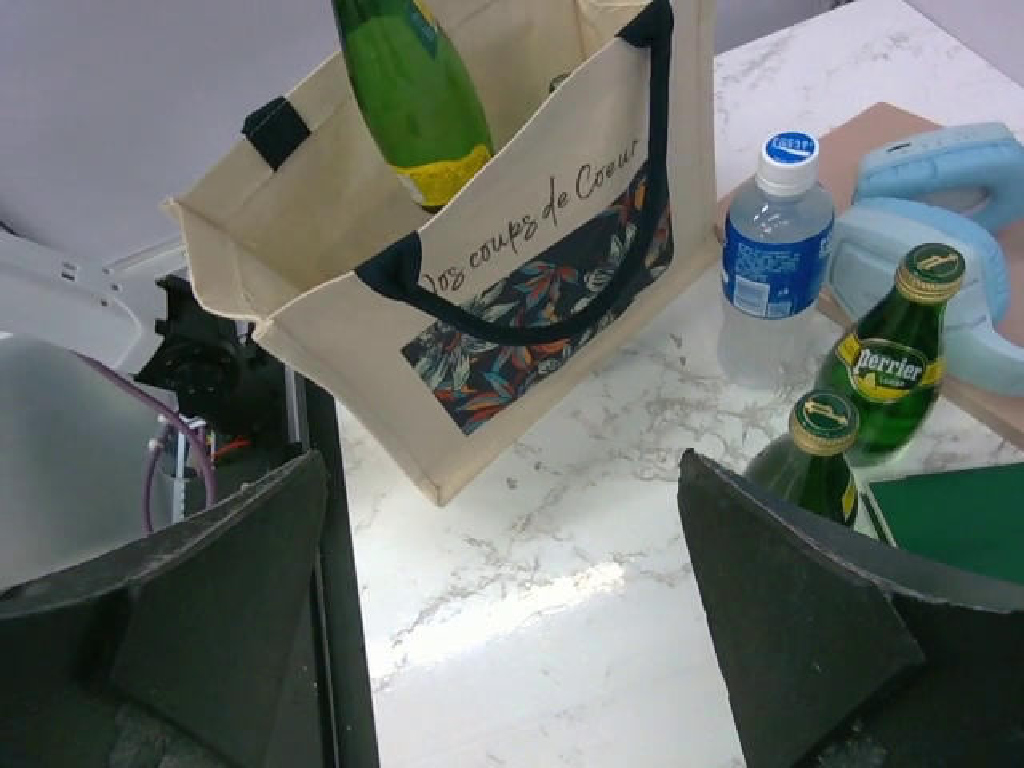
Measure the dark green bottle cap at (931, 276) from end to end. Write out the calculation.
True size ≈ 2.9 cm
Edge pixels: (931, 244), (931, 303)
Size in the image = 303 − 244 = 59 px
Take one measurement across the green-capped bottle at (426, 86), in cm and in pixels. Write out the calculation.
True size ≈ 6.4 cm
Edge pixels: (364, 115), (466, 69)
Size in the image = √((466 − 364)² + (115 − 69)²) = 112 px
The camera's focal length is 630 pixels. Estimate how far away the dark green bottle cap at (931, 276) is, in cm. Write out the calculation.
Distance from the camera = focal length × true size ÷ size in the image = 630 × 2.9 ÷ 59 = 31.0 cm
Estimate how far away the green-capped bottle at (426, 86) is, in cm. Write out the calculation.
Distance from the camera = focal length × true size ÷ size in the image = 630 × 6.4 ÷ 112 = 36.0 cm
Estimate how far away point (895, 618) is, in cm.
6.7
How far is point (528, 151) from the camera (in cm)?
33.8
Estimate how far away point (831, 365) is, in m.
0.385
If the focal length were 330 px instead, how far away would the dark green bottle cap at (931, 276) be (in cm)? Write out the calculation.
Distance from the camera = focal length × true size ÷ size in the image = 330 × 2.9 ÷ 59 = 16.2 cm
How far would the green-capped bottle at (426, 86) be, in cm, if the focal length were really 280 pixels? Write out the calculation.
Distance from the camera = focal length × true size ÷ size in the image = 280 × 6.4 ÷ 112 = 16.0 cm
